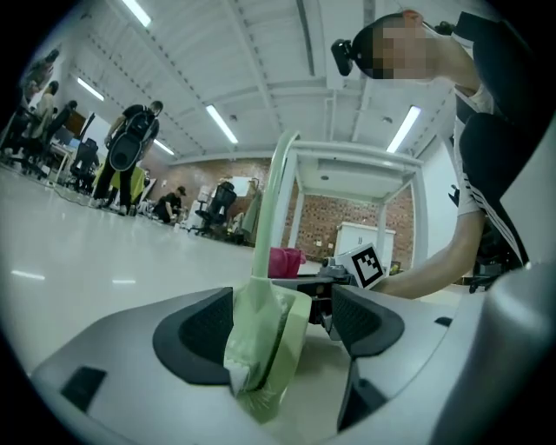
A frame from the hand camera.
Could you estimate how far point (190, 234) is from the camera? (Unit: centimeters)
198.8
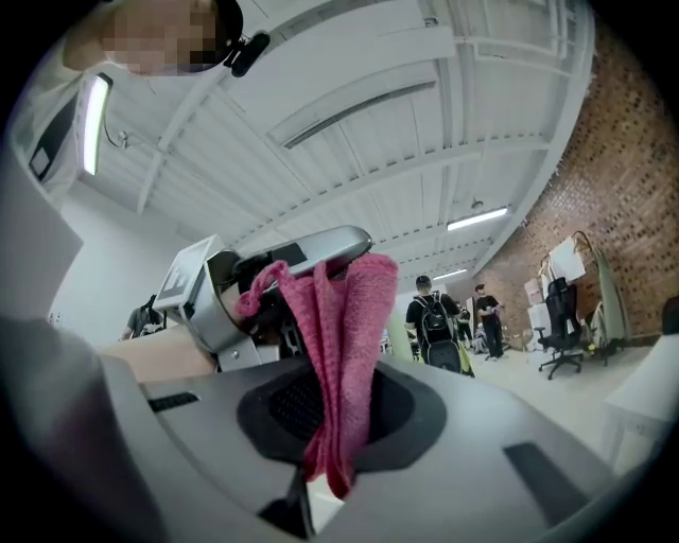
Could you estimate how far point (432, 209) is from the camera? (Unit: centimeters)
254.8
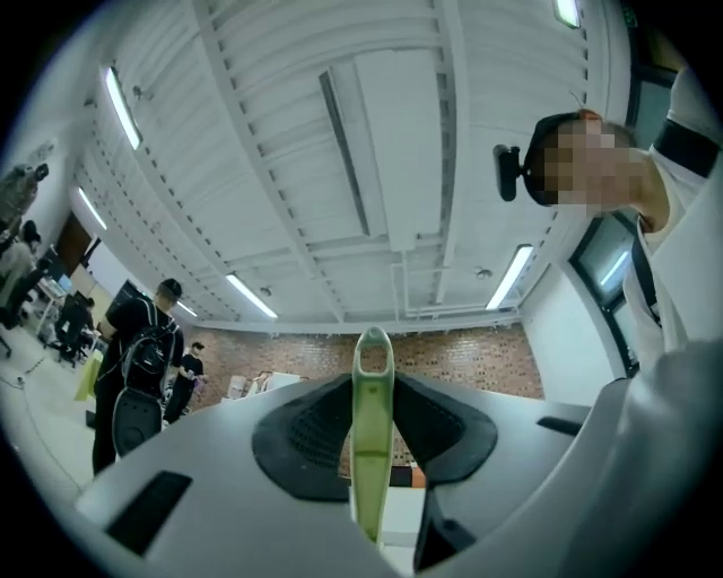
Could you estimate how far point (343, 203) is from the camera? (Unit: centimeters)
169.6
